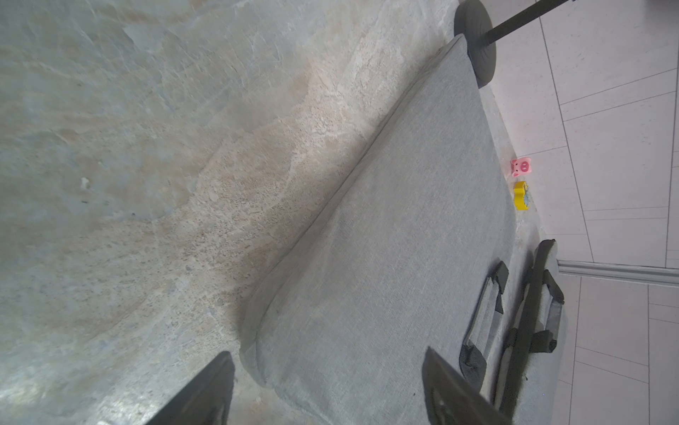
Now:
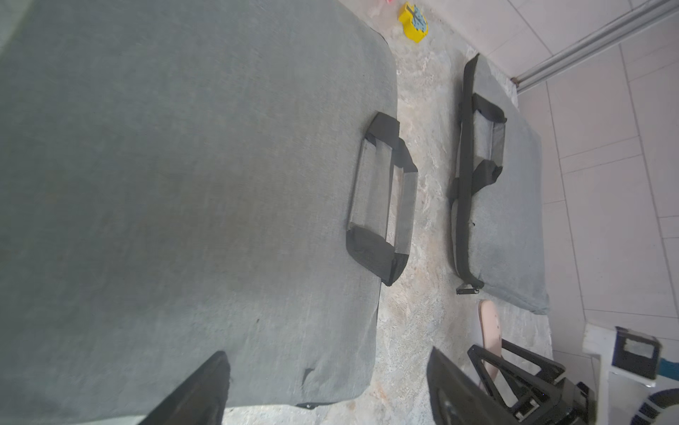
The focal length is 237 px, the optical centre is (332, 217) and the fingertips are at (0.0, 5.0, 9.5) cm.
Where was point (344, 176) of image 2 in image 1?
[475, 301]
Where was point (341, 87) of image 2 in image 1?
[491, 234]
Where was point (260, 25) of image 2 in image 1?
[473, 178]
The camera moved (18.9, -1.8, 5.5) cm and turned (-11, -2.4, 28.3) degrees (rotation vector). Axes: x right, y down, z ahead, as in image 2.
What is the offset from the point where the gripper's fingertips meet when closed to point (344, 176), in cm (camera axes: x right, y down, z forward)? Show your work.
Same point in image 1: (475, 301)
Lens distortion: small
With the camera's turn undone = (475, 301) rotated by (11, 2.4, -28.3) degrees = (498, 177)
Disparity in x = 498 - 344 = 154 px
Pixels from centre = 498 - 332 = 166 px
Depth = (focal length * move right - pixels from centre * move ahead) / disparity = (237 * 18.9 - 166 * 5.5) / 154 = (4479.3 - 913) / 154 = 3566.3 / 154 = 23.2 cm
Right of the camera ≈ 1.2 cm
Down from the camera ≈ -3.7 cm
Offset = (right, down, depth) - fingertips = (1.2, -3.7, 23.2) - (0.0, 5.0, 9.5) = (1.2, -8.7, 13.7) cm
Would the fingertips close on that exact spot? no
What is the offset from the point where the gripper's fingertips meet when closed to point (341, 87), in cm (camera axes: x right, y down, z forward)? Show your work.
Same point in image 1: (491, 234)
Lens distortion: small
With the camera's turn undone = (491, 234) rotated by (11, 2.4, -28.3) degrees = (489, 104)
Disparity in x = 489 - 341 = 148 px
Pixels from centre = 489 - 332 = 157 px
Depth = (focal length * move right - pixels from centre * move ahead) / disparity = (237 * 18.9 - 157 * 5.5) / 148 = (4479.3 - 863.5) / 148 = 3615.8 / 148 = 24.4 cm
Right of the camera ≈ 0.9 cm
Down from the camera ≈ -12.5 cm
Offset = (right, down, depth) - fingertips = (0.9, -12.5, 24.4) - (0.0, 5.0, 9.5) = (0.9, -17.5, 14.9) cm
Would the fingertips close on that exact spot? no
